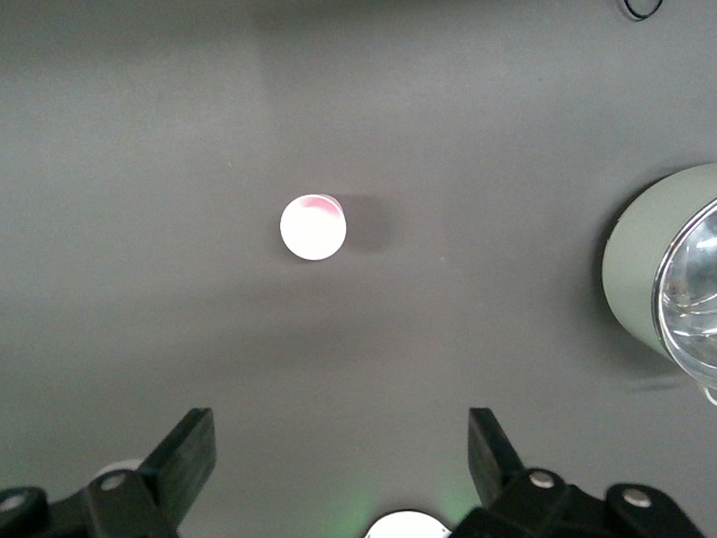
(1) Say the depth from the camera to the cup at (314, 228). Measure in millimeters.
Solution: 512
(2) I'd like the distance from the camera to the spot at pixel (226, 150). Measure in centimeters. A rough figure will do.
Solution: 56
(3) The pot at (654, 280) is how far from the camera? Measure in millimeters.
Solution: 470
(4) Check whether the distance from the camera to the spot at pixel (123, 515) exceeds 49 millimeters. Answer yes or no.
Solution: Yes
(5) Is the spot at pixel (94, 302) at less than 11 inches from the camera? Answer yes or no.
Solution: No
